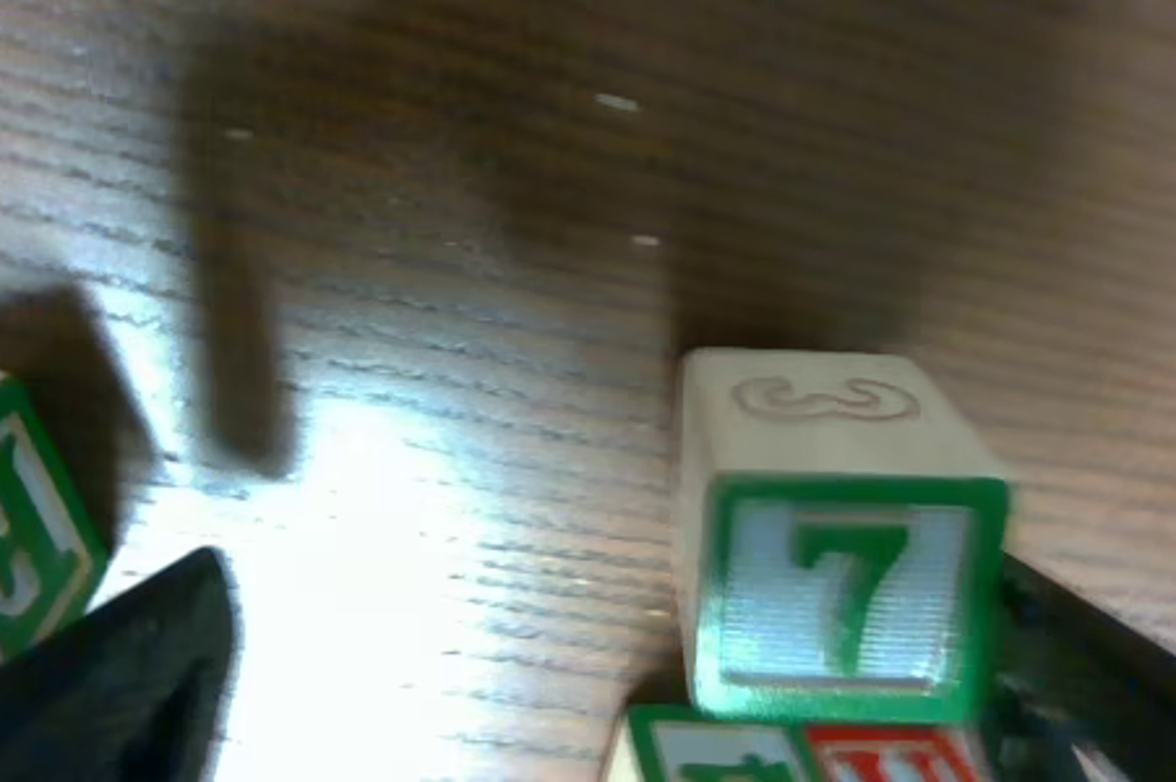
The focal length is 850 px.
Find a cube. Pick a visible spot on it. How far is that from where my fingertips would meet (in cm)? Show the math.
Where the fingertips would meet: at (577, 619), depth ≈ 9.5 cm
Cube: at (843, 491), depth ≈ 8.4 cm
Forward = object depth - fingertip depth = 8.4 - 9.5 = -1.1 cm
Right of the fingertips ≈ 2.7 cm
Down from the fingertips ≈ -1.7 cm
Total distance = sqrt(forward^2 + right^2 + down^2) = sqrt((-1.1)^2 + 2.7^2 + (-1.7)^2) = 3.4 cm
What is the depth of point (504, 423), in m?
0.115
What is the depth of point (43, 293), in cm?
10.0
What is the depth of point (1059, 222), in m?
0.118
